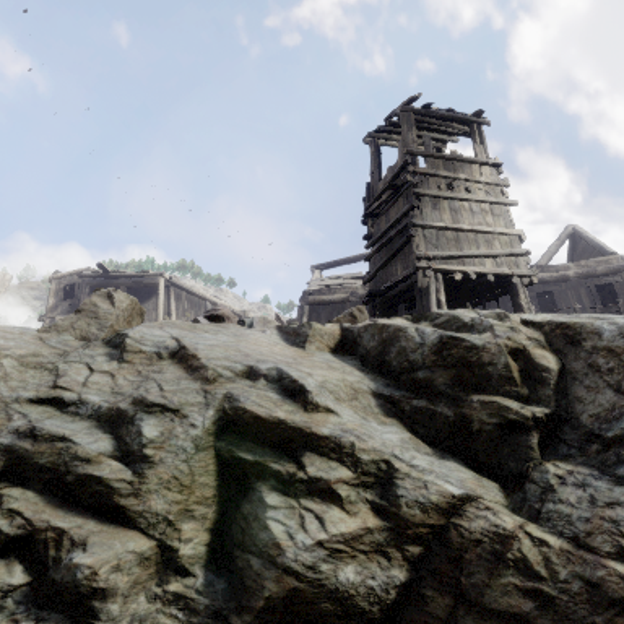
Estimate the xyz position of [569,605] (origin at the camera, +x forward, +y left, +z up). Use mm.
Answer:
(4369, -1977, -2235)

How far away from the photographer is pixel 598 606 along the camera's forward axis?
14.1 ft

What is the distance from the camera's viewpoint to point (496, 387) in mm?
5689

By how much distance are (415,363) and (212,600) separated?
3.15 metres

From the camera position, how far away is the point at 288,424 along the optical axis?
4.98 meters

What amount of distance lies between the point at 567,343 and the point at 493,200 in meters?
10.9

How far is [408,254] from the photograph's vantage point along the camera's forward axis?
1521cm

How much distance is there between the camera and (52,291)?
3104 cm

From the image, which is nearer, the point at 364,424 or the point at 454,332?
the point at 364,424

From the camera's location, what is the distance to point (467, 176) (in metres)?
15.8

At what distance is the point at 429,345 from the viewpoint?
6.04m

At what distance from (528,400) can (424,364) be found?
1.11m

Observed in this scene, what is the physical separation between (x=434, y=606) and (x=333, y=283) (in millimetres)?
21565

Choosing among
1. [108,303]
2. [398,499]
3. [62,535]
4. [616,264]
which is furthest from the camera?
[616,264]

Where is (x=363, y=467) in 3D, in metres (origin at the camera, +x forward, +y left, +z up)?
(4.88, -0.45, -1.37)

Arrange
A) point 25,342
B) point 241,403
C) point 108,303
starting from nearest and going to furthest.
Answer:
1. point 241,403
2. point 25,342
3. point 108,303

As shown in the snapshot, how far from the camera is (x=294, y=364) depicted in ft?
19.4

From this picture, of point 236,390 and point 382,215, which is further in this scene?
point 382,215

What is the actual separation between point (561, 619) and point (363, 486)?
175 cm

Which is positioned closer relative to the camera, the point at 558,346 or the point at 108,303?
the point at 558,346

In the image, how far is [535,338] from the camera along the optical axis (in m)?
5.91

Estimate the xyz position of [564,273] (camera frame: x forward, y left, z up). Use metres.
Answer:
(23.18, -11.01, 1.77)

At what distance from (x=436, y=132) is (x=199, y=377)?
15.2m
